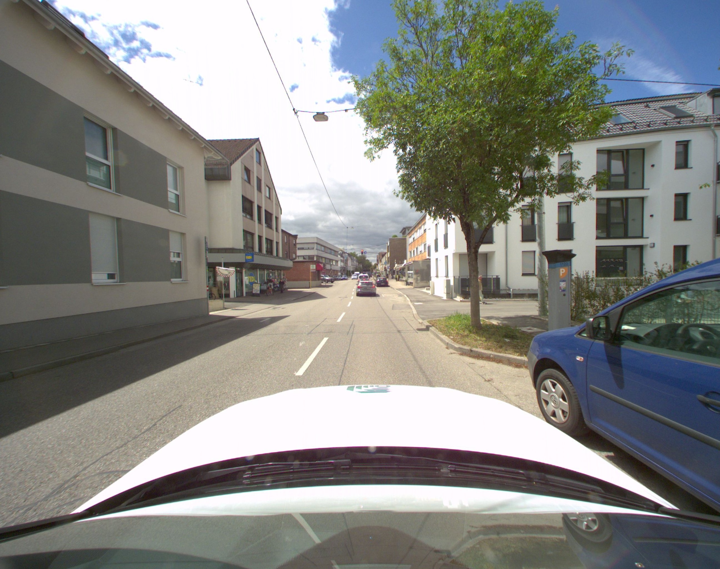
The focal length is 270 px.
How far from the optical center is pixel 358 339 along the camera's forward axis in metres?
7.29

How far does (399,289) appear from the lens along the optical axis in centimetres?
3334

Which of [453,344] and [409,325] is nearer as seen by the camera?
[453,344]

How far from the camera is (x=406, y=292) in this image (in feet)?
96.4

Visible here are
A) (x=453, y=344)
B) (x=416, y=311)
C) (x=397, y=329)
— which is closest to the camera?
(x=453, y=344)

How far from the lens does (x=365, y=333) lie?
25.7 ft

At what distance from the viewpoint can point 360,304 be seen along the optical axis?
1708 cm

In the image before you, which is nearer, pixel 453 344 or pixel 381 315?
pixel 453 344

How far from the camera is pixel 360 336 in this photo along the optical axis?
759 cm

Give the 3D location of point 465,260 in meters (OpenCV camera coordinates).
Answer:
(7.14, -1.55, 19.16)

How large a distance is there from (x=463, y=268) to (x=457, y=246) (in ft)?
5.99

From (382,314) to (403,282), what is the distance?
3499 centimetres

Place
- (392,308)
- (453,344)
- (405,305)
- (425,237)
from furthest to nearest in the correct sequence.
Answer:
(425,237), (405,305), (392,308), (453,344)

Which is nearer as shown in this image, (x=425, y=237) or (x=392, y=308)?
(x=392, y=308)

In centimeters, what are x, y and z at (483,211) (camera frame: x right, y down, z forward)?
(245, -146, 559)

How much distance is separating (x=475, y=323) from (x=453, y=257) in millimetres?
12354

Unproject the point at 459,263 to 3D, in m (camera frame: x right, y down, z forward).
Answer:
(6.72, -1.34, 19.18)

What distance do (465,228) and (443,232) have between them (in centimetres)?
1418

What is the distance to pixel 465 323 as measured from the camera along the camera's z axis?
7754mm

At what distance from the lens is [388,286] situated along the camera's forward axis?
40.8m

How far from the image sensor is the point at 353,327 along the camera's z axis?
8.96m

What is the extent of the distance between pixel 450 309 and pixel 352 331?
6823 millimetres

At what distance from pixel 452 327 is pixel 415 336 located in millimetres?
1283
